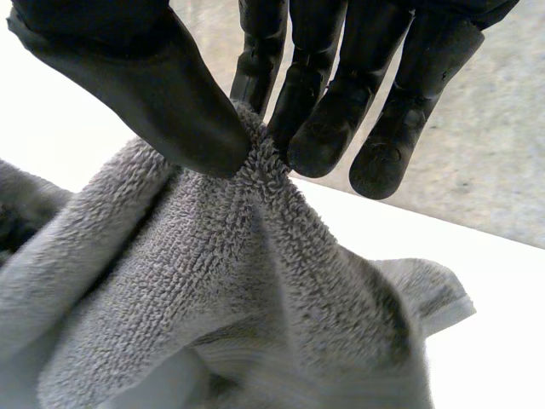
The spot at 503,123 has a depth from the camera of 55 cm.
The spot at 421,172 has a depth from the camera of 64 cm.
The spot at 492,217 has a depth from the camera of 59 cm.
